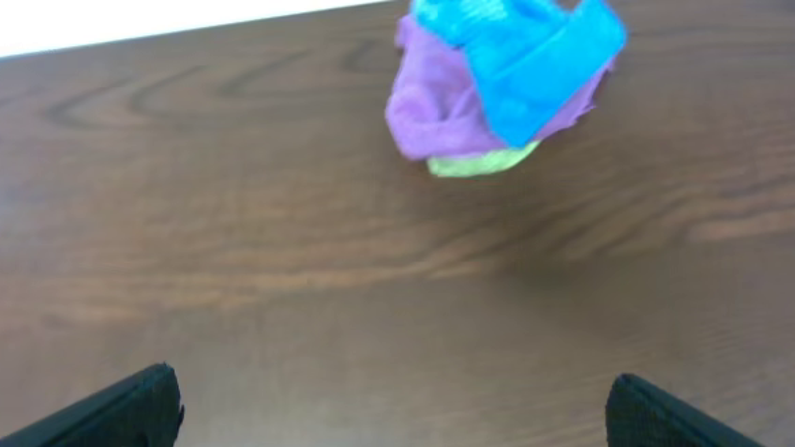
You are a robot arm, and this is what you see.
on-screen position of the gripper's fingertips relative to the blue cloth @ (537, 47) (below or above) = below
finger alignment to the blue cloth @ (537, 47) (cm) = 11.4 to the right, 6.8 up
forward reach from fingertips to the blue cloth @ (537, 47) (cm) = 30.7
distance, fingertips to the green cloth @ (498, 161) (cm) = 34.2
